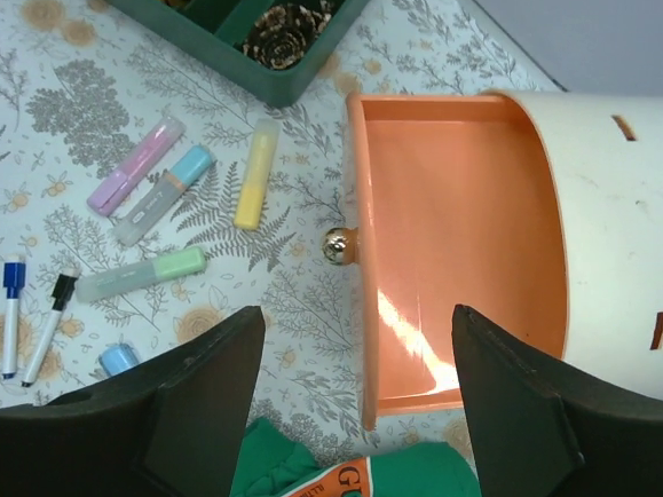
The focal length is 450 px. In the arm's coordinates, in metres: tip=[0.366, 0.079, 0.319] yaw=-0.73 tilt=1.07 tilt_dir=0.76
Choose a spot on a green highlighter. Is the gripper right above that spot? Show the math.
Green highlighter: at (120, 281)
Going straight down, the gripper lands at: (313, 335)
Gap right in the picture ≈ -0.179 m
Gap up in the picture ≈ 0.047 m
Picture right, in the arm's axes = (cos(yaw), sin(yaw)) = (cos(-0.73), sin(-0.73)) = (0.745, -0.667)
Picture up, in the arm's axes = (-sin(yaw), cos(yaw)) = (0.667, 0.745)
Move = gap right × picture right + gap up × picture up = -0.179 × (0.745, -0.667) + 0.047 × (0.667, 0.745) = (-0.102, 0.154) m
Goal = tip + move = (0.366, 0.079) + (-0.102, 0.154) = (0.264, 0.233) m
Length of the move = √((-0.102)² + 0.154²) = 0.185 m
Lined up (within 0.02 m)? 0.185 ≥ 0.02, so no
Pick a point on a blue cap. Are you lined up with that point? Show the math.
Blue cap: at (194, 164)
Going straight down, the gripper lands at: (313, 335)
Gap right in the picture ≈ -0.121 m
Gap up in the picture ≈ 0.164 m
Picture right, in the arm's axes = (cos(yaw), sin(yaw)) = (cos(-0.73), sin(-0.73)) = (0.745, -0.667)
Picture up, in the arm's axes = (-sin(yaw), cos(yaw)) = (0.667, 0.745)
Move = gap right × picture right + gap up × picture up = -0.121 × (0.745, -0.667) + 0.164 × (0.667, 0.745) = (0.019, 0.203) m
Goal = tip + move = (0.366, 0.079) + (0.019, 0.203) = (0.385, 0.282) m
Length of the move = √(0.019² + 0.203²) = 0.204 m
Lined up (within 0.02 m)? 0.204 ≥ 0.02, so no
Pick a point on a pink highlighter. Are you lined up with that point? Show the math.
Pink highlighter: at (125, 178)
Going straight down, the gripper lands at: (313, 335)
Gap right in the picture ≈ -0.185 m
Gap up in the picture ≈ 0.146 m
Picture right, in the arm's axes = (cos(yaw), sin(yaw)) = (cos(-0.73), sin(-0.73)) = (0.745, -0.667)
Picture up, in the arm's axes = (-sin(yaw), cos(yaw)) = (0.667, 0.745)
Move = gap right × picture right + gap up × picture up = -0.185 × (0.745, -0.667) + 0.146 × (0.667, 0.745) = (-0.040, 0.232) m
Goal = tip + move = (0.366, 0.079) + (-0.040, 0.232) = (0.326, 0.311) m
Length of the move = √((-0.040)² + 0.232²) = 0.235 m
Lined up (within 0.02 m)? 0.235 ≥ 0.02, so no
